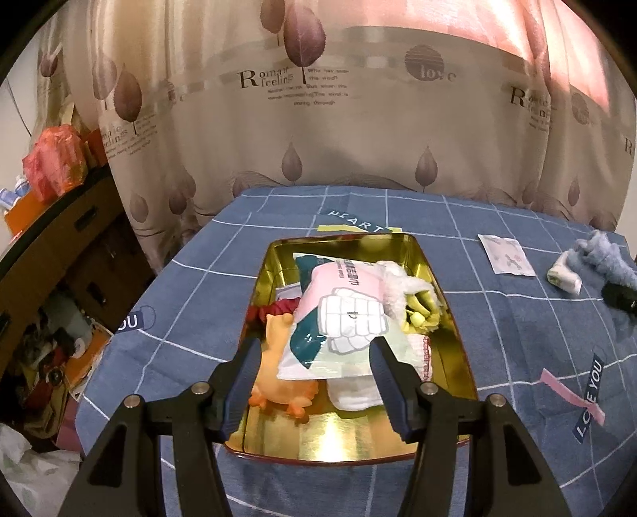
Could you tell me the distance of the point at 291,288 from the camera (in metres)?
0.263

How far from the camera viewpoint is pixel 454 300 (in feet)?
0.821

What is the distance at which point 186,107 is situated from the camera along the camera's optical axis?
0.380 metres

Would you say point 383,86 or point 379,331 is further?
point 383,86

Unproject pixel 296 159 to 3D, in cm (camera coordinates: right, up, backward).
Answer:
(-3.9, 24.5, -48.2)

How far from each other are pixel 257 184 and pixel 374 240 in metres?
0.379

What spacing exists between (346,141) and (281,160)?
14.9 cm

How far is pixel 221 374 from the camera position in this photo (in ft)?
0.268

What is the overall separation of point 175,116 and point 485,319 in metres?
0.651

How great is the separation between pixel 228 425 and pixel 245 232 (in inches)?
14.62

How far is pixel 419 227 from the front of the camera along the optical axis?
1.210 ft

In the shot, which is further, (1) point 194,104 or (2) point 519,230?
(1) point 194,104

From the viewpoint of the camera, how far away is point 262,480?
5.24 inches

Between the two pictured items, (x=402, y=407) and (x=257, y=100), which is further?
(x=257, y=100)

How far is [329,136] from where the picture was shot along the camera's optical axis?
1.404ft

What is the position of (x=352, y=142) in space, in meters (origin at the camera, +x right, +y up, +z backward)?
(0.075, 0.261, -0.429)

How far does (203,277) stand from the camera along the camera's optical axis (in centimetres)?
32.4

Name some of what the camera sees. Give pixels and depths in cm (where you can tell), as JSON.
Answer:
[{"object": "paper sachet", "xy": [506, 259], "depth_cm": 27.8}, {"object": "white fluffy toy", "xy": [398, 286], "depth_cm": 19.5}, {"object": "orange plush toy", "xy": [276, 357]}, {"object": "folded white cloth", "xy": [563, 276]}, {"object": "gold tin tray", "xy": [458, 330]}, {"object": "tissue pack", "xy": [339, 318], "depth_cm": 15.7}]
